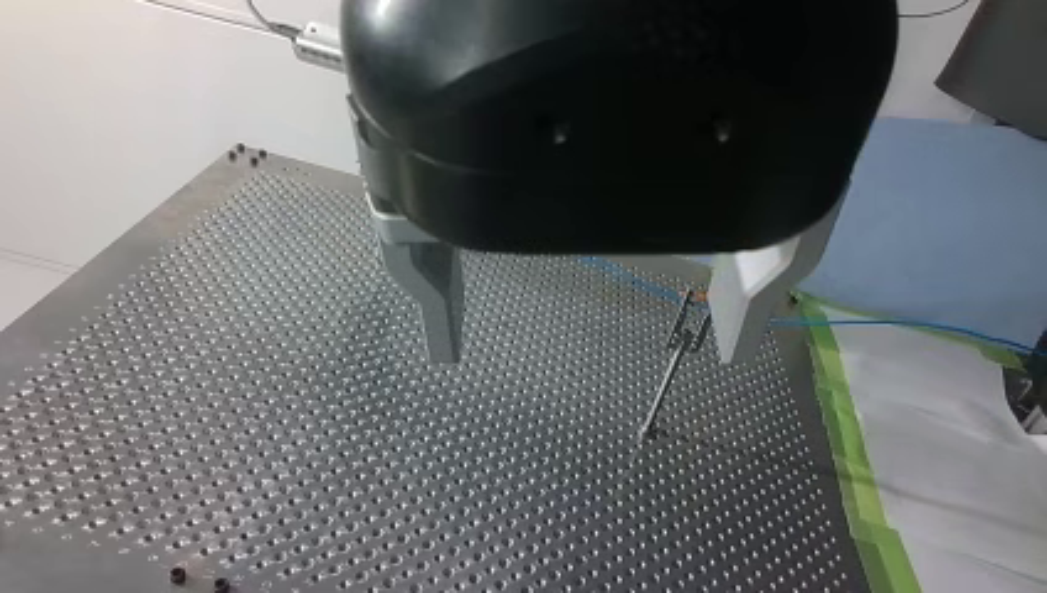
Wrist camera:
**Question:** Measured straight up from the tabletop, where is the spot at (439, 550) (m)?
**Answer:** 0.000 metres

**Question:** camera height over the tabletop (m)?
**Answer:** 0.476 metres

